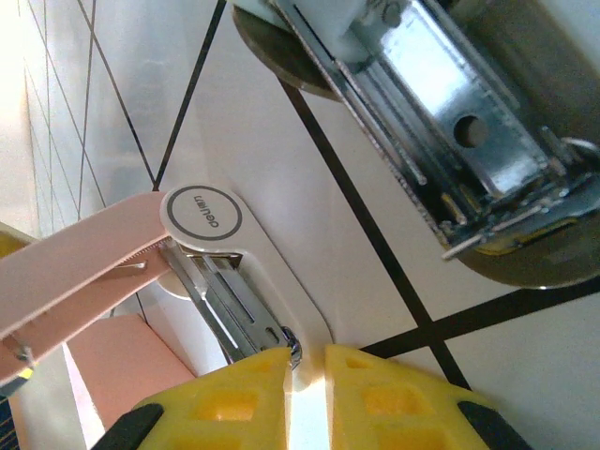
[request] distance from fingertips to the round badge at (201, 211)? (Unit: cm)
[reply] 5.1
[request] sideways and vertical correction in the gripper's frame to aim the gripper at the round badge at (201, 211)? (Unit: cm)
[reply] 3.0 left, then 3.0 up
